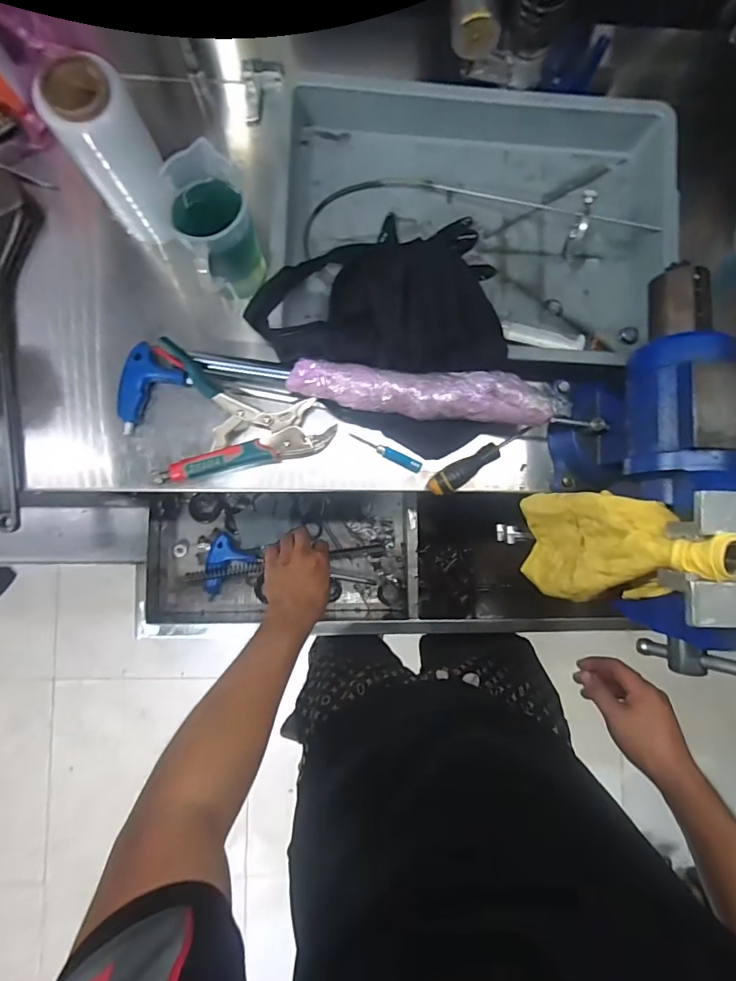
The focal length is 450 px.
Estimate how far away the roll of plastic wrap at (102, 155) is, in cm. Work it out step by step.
Edges: (45, 65), (172, 236)
Actual size across the view ≈ 23.2 cm
Size in pixels = √((172 - 45)² + (236 - 65)²) = 213 px
Depth = focal length · actual size / size in pixels = 450 · 23.2 / 213 = 49.0 cm
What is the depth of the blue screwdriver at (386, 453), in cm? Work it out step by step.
Edges: (349, 434), (422, 470)
Actual size across the view ≈ 10.2 cm
Size in pixels = √((422 - 349)² + (470 - 434)²) = 81 px
Depth = focal length · actual size / size in pixels = 450 · 10.2 / 81 = 56.7 cm
